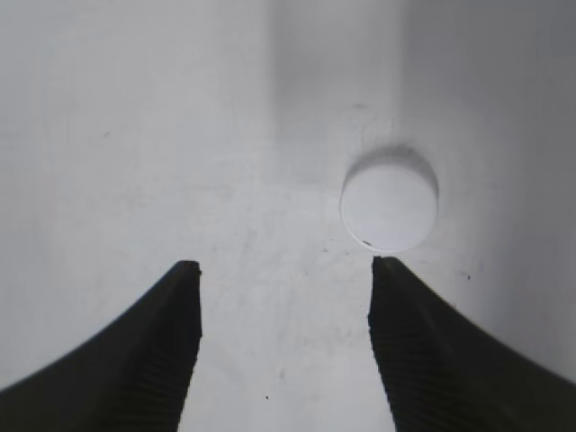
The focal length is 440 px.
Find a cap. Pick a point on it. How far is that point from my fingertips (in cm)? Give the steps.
Where the fingertips would meet: pixel (285, 292), depth ≈ 12.1 cm
Cap: pixel (390, 201), depth ≈ 18.1 cm
Ahead = object depth − fingertip depth = 18.1 − 12.1 = 6.0 cm
Right of the fingertips ≈ 4.2 cm
Down from the fingertips ≈ -2.5 cm
Straight-line distance = √(ahead² + right² + down²) = √(6.0² + 4.2² + (-2.5)²) = 7.7 cm
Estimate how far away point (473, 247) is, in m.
0.183
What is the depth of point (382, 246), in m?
0.187
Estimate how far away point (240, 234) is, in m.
0.210
